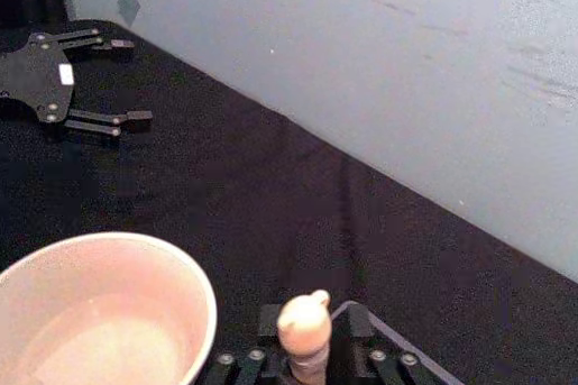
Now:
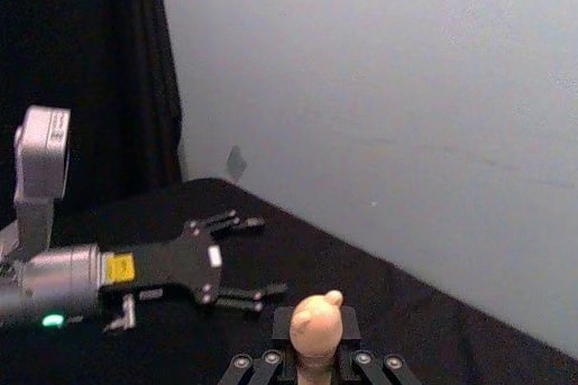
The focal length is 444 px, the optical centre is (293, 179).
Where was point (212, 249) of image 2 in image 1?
[63, 67]
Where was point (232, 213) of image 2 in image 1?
[95, 32]
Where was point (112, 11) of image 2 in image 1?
out of view
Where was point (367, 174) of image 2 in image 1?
[266, 16]
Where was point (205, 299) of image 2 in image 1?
[50, 118]
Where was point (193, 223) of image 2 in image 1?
[41, 37]
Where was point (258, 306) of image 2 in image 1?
[116, 131]
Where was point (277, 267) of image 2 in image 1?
[163, 113]
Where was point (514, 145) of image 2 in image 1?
out of view
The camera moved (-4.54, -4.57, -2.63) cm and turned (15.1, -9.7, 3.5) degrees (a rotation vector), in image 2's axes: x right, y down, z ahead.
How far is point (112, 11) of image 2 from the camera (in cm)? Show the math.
Match in image 1: out of view, so can't triangulate
Estimated depth ~ 88.4 cm
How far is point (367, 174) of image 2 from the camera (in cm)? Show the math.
Match in image 1: (266, 16)
Lens distortion: small
With the camera's turn undone = (266, 16) rotated by (-15.1, 9.7, -3.5) degrees = (335, 139)
Shift in y = 139 - 174 = -35 px
Pixels from centre = 139 - 179 = -40 px
Depth = (focal length * move down - pixels from centre * move ahead) / shift = (444 * (-4.57) - (-40) * (-2.63)) / (-35) = (-2029.08 - 105.2) / (-35) = -2134.28 / (-35) = 61.0 cm
